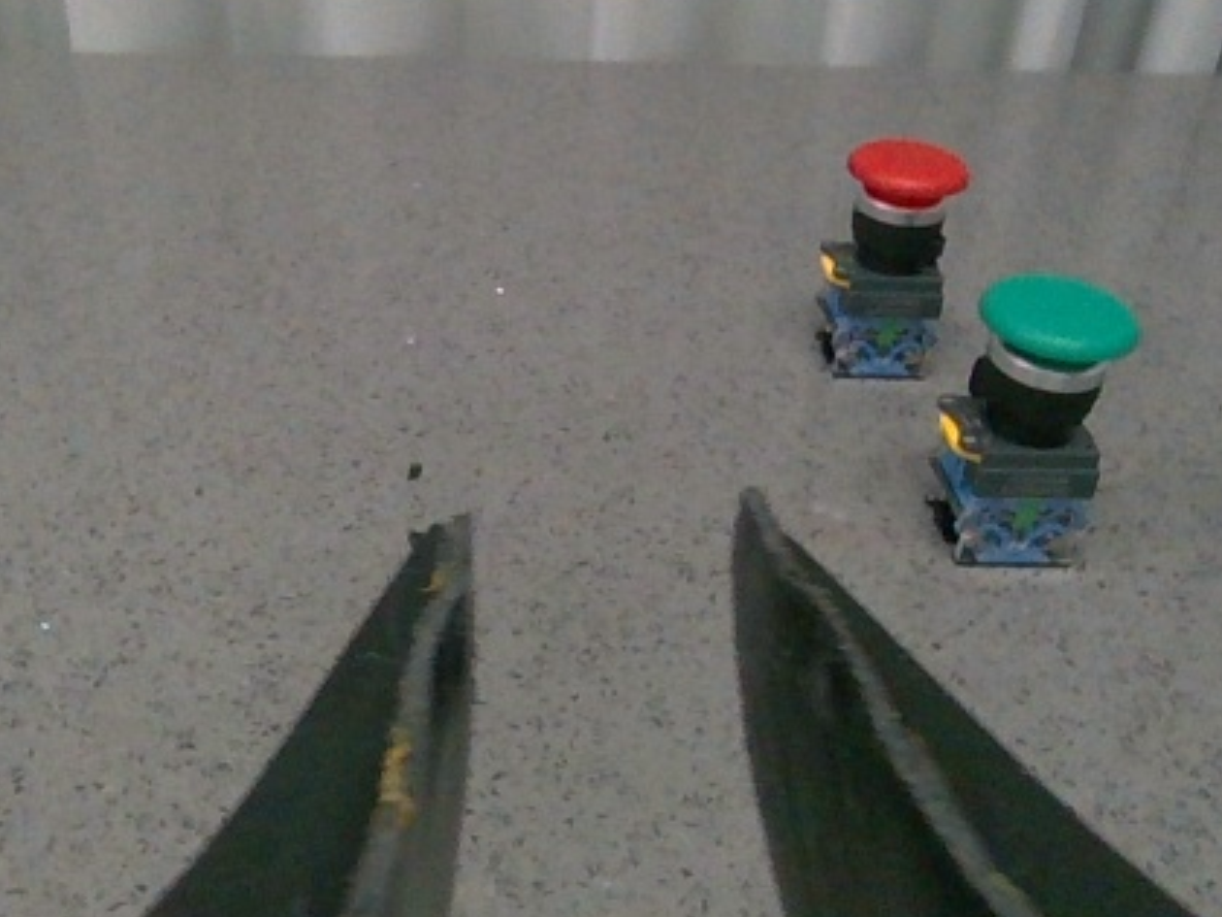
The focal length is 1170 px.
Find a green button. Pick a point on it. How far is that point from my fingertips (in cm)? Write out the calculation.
Where the fingertips would meet: at (578, 544), depth ≈ 10.2 cm
Green button: at (1048, 318), depth ≈ 29.4 cm
Ahead = object depth - fingertip depth = 29.4 - 10.2 = 19.2 cm
Right of the fingertips ≈ 13.7 cm
Down from the fingertips ≈ -1.6 cm
Straight-line distance = √(ahead² + right² + down²) = √(19.2² + 13.7² + (-1.6)²) = 23.6 cm
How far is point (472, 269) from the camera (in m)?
0.472
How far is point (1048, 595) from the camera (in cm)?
31.2
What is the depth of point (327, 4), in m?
0.703
